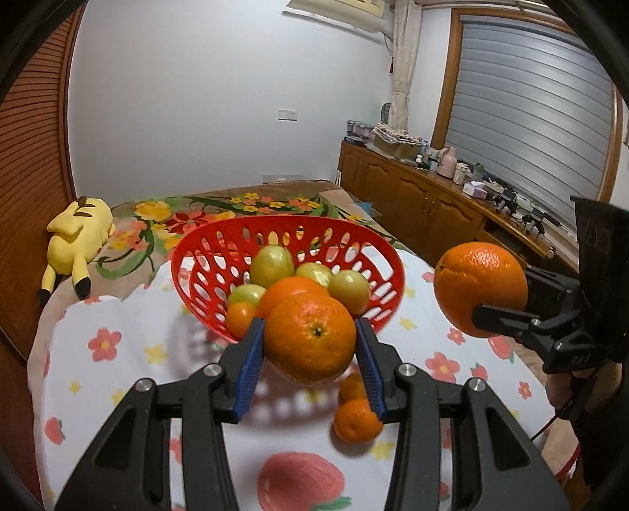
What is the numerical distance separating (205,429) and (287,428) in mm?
180

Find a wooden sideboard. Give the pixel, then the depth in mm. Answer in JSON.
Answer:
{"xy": [413, 197], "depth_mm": 1536}

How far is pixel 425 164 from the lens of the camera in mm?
1623

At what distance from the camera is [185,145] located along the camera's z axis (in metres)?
1.548

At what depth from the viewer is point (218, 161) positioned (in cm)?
176.3

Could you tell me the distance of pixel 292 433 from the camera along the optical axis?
184 mm

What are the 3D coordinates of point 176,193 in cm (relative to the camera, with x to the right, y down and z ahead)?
(-113.7, -56.5, 173.7)

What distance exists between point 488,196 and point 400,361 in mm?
1679

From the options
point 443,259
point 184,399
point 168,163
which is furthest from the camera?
point 168,163

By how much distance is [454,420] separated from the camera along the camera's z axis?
6.1 centimetres

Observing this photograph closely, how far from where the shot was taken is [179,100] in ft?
4.271

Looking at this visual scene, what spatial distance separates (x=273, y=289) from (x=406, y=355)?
0.628 feet

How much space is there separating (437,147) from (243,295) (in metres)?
2.037

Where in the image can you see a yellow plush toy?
(79, 232)

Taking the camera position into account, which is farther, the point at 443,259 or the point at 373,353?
the point at 443,259

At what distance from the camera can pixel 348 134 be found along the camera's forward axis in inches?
80.72

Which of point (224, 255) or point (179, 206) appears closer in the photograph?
point (224, 255)

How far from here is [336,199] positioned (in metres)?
1.392

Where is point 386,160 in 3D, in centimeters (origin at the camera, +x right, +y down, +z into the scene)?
(56.2, -75.9, 166.9)

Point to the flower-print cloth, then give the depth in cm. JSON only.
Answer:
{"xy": [118, 354], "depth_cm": 19.9}

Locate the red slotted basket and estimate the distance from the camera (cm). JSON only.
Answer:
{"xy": [205, 252], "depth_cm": 26.8}
